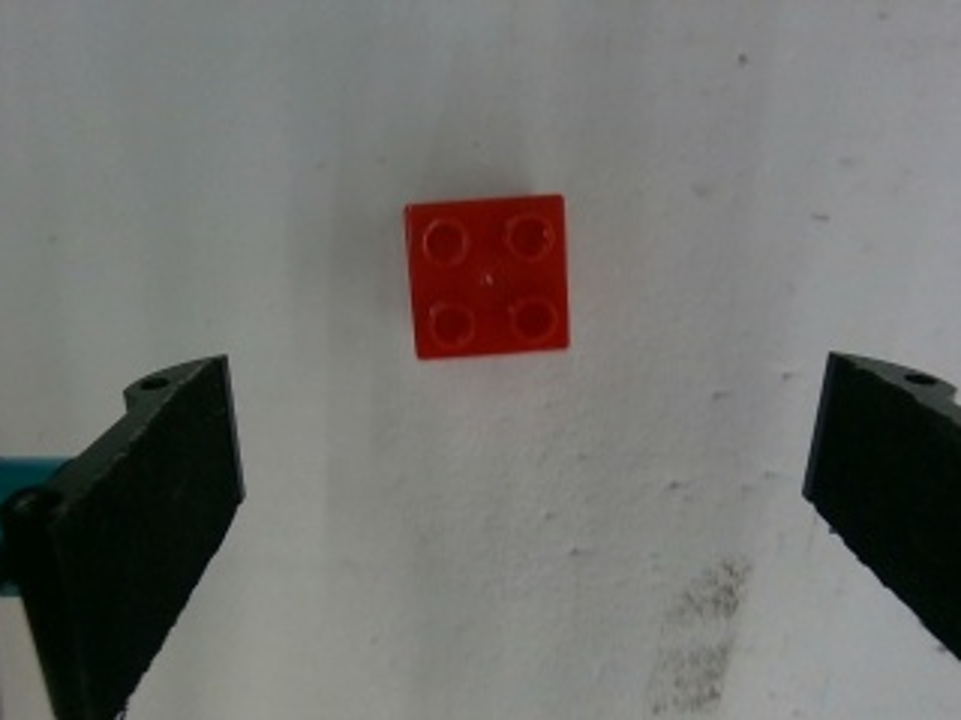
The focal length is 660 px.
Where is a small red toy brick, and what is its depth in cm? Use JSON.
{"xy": [488, 274], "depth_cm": 14.8}
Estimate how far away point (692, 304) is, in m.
0.17
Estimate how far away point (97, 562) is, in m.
0.07
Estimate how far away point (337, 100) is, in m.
0.16
